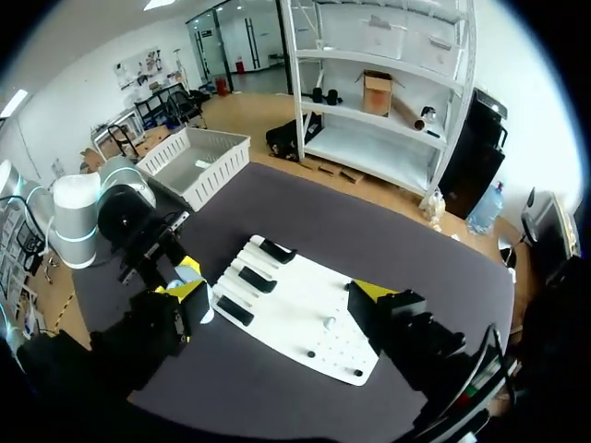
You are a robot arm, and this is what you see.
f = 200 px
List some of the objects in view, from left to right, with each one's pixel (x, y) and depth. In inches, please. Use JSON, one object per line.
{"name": "brown cardboard box", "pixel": [153, 137], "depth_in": 91.9}
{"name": "black office chair", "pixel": [181, 108], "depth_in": 80.5}
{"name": "white plastic basket", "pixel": [193, 164], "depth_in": 22.5}
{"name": "black backpack", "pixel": [282, 141], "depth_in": 67.3}
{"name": "white perforated board", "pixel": [307, 318], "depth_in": 10.5}
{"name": "brown cardboard box", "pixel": [332, 169], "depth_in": 61.9}
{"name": "white metal shelf", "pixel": [349, 108], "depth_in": 45.3}
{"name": "brown cardboard box", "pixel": [353, 175], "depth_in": 59.1}
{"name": "brown cardboard box", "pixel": [378, 86], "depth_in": 35.0}
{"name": "white metal shelf", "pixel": [404, 167], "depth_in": 53.1}
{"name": "brown cardboard tube", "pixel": [414, 121], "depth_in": 36.4}

